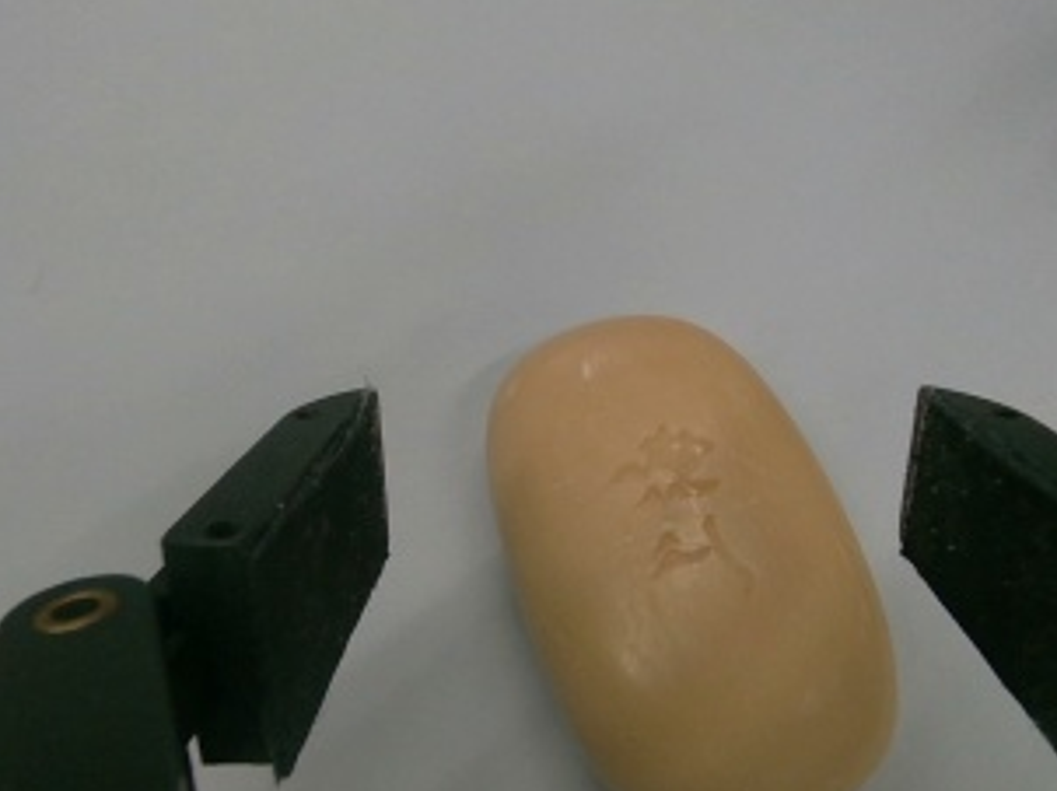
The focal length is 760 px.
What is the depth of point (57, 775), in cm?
4.8
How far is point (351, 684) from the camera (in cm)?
13.2
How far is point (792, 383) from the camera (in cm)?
16.5
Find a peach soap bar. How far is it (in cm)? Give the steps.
Position in the image: (691, 554)
Edge pixels: (533, 635), (846, 515)
Apparent span = √((846 - 533)² + (635 - 515)²) = 335 px
Physical span ≈ 5.7 cm
Distance from the camera = focal length × physical span / apparent span = 760 × 5.7 / 335 = 12.9 cm
